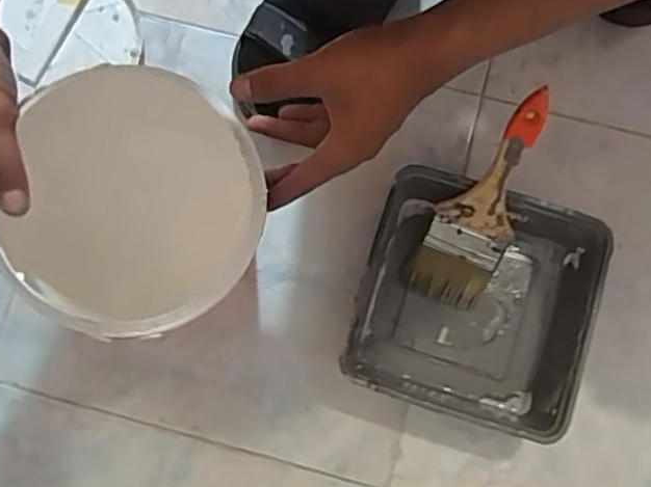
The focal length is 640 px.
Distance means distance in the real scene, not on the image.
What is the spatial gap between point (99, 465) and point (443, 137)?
452 millimetres

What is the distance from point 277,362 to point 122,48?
1.165 ft

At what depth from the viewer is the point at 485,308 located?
60.6cm

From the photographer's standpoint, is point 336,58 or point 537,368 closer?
point 336,58

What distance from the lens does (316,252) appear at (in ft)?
2.003

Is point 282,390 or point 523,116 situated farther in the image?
point 282,390

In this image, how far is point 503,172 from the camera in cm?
53.3

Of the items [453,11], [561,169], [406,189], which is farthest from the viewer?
[561,169]

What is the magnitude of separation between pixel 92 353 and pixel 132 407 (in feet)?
0.213

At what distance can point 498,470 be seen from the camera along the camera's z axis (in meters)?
0.587

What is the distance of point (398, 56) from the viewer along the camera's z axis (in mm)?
392

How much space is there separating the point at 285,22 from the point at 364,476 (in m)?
0.430

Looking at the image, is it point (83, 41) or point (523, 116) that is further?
point (83, 41)

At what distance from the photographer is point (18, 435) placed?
1.928 ft

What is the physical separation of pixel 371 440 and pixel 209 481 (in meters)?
0.153

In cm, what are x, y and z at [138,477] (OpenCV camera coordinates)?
(-17.1, 21.4, 58.9)

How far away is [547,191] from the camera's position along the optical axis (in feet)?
2.069

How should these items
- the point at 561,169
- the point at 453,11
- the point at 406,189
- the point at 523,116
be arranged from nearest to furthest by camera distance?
the point at 453,11 < the point at 523,116 < the point at 406,189 < the point at 561,169

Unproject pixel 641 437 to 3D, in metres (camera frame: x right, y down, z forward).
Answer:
(0.294, 0.181, 0.591)

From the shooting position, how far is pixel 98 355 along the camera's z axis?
23.99 inches

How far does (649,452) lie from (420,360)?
226 millimetres

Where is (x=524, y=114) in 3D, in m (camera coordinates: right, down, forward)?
(0.161, -0.104, 0.512)

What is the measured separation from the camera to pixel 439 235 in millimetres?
569
